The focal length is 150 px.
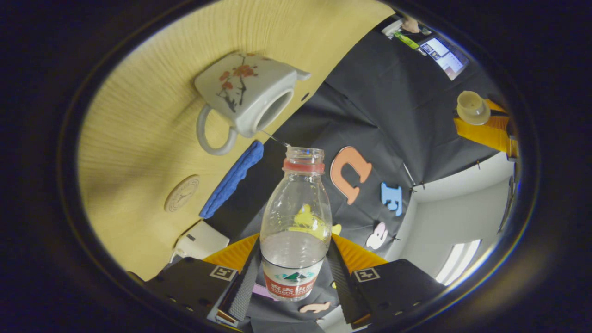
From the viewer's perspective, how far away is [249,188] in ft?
2.122

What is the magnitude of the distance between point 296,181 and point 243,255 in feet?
0.258

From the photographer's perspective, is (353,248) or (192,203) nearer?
(353,248)

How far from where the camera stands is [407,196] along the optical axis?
3.909 ft

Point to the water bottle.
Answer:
[296, 222]

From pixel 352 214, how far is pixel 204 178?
32.91 inches

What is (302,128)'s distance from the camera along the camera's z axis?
2.583ft

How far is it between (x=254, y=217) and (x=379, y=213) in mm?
898

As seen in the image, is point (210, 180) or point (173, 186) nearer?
point (173, 186)

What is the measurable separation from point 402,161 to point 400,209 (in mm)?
522

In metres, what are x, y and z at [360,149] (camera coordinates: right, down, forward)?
(0.431, -0.157, 0.927)

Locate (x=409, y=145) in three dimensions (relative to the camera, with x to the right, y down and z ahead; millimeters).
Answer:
(888, -218, 912)

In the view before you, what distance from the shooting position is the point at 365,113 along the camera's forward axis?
891 mm

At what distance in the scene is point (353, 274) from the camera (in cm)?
6.2

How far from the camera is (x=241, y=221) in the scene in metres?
0.603

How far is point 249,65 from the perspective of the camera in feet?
0.263

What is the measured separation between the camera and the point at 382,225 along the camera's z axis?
0.953 meters

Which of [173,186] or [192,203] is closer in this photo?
[173,186]

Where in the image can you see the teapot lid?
(471, 107)
